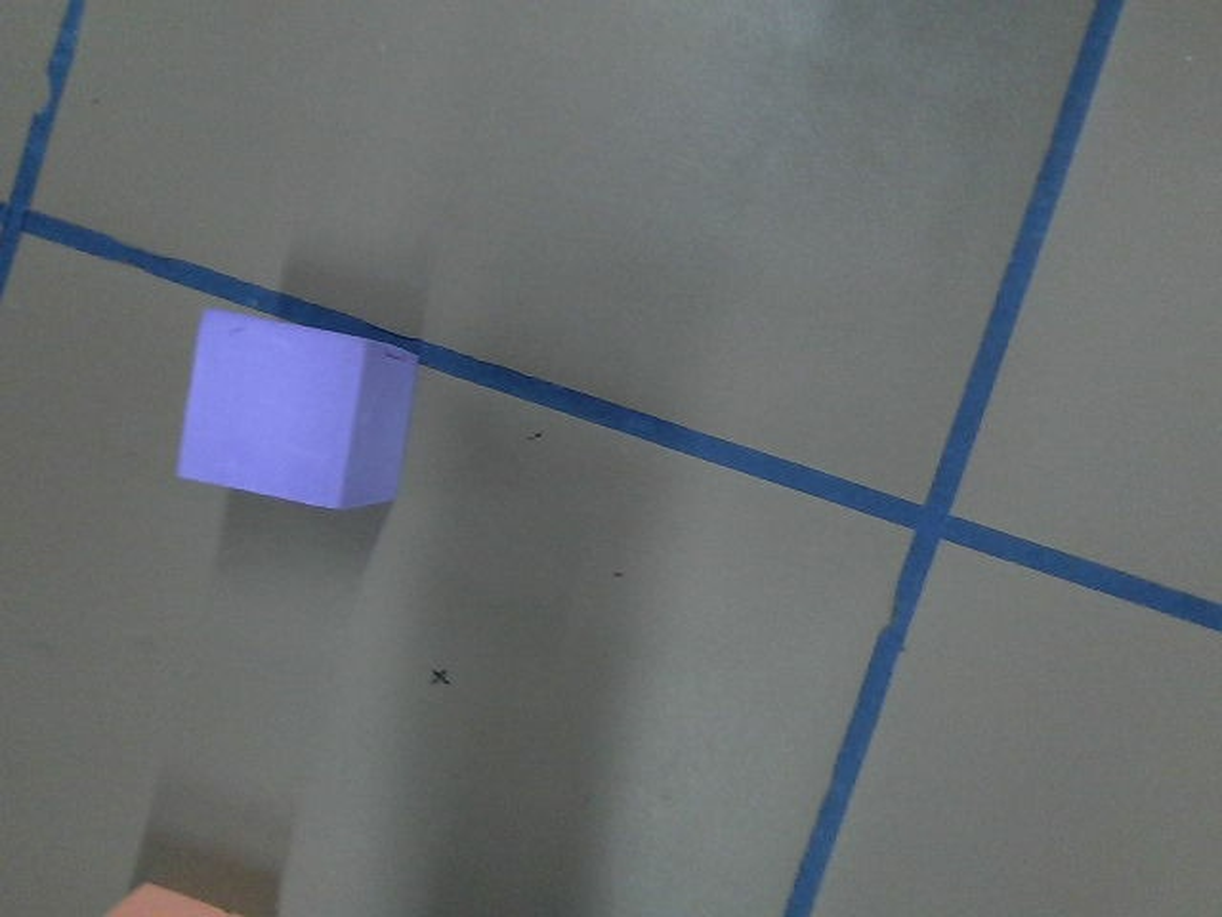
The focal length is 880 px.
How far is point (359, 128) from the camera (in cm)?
35.8
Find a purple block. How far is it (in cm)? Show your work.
Location: (298, 411)
Endpoints: (189, 393), (404, 433)
Apparent size = sqrt((404 - 189)^2 + (433 - 393)^2) = 219 px
Actual size ≈ 7.8 cm
Distance = focal length * actual size / apparent size = 880 * 7.8 / 219 = 31.3 cm
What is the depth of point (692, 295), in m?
0.350
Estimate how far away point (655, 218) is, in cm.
35.1
